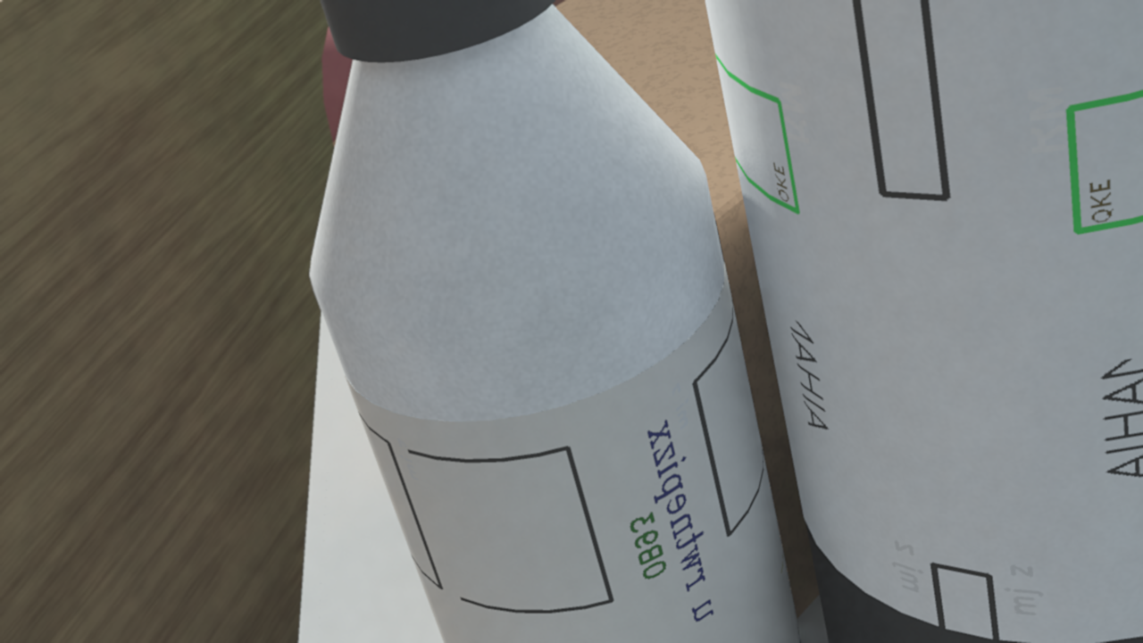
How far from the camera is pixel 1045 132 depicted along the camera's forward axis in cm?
15.8

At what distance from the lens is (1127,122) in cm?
15.6

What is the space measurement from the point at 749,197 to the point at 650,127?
0.02m

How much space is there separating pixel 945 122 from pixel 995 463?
0.05 metres

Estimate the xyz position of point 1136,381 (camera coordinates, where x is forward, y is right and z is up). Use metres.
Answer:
(0.173, 0.066, -0.007)

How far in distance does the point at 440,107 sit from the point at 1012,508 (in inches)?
3.41

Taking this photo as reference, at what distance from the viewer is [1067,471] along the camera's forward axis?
0.18 meters

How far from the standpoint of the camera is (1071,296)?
0.17 meters

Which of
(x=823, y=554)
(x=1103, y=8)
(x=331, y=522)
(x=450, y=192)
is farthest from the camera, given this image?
(x=331, y=522)

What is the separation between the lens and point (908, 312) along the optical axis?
0.18 m

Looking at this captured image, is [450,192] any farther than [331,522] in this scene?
No

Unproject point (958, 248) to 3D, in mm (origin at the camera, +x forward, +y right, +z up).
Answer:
(168, 44, 8)

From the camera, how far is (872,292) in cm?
17.8

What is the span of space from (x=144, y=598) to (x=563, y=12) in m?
0.67

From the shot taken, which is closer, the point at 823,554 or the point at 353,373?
the point at 353,373

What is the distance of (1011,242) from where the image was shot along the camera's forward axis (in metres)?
0.17

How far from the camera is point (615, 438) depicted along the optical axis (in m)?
0.19

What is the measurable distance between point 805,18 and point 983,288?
3.7cm

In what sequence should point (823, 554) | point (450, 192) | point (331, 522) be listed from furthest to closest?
point (331, 522)
point (823, 554)
point (450, 192)

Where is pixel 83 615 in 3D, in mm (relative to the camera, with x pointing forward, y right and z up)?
(838, -274, -165)

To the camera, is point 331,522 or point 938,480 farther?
point 331,522

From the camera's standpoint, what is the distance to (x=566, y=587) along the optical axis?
0.671 ft

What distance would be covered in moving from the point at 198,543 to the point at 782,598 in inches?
30.03
